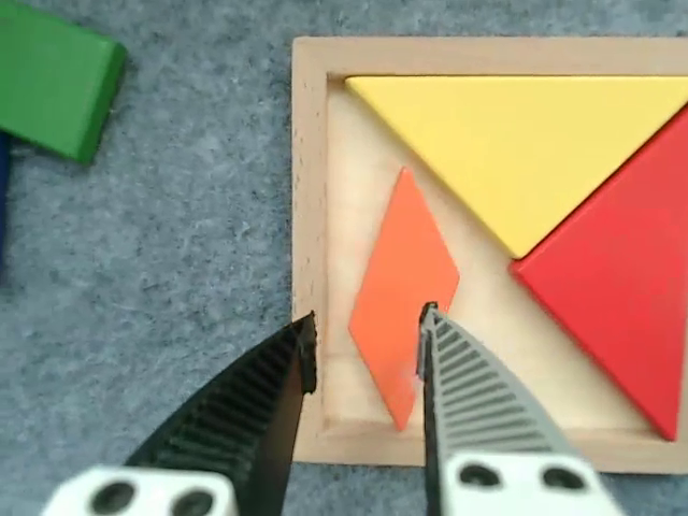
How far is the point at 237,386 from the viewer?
0.325ft

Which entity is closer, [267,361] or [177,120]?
[267,361]

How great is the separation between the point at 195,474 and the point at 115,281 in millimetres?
92

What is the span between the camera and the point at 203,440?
8.5cm

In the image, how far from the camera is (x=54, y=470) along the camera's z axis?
0.156 meters

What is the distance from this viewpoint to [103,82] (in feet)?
0.444

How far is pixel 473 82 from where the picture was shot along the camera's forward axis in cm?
13.0

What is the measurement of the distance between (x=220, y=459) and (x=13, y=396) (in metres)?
0.112

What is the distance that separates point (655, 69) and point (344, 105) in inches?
3.28

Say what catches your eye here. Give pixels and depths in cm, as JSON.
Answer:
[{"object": "square wooden tray", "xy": [309, 183], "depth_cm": 13.5}, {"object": "orange parallelogram", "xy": [398, 291], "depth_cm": 14.3}]

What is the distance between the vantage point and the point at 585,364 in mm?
144

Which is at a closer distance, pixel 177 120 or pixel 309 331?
pixel 309 331

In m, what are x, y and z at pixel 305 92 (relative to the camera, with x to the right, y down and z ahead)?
(-0.010, -0.045, 0.132)

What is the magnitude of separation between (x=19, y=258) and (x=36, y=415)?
0.050 metres

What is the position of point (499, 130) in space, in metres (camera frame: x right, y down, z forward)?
(0.042, -0.034, 0.131)

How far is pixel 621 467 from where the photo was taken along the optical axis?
142 millimetres

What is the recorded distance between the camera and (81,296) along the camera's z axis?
15.0cm

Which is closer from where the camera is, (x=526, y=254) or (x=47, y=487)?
(x=526, y=254)
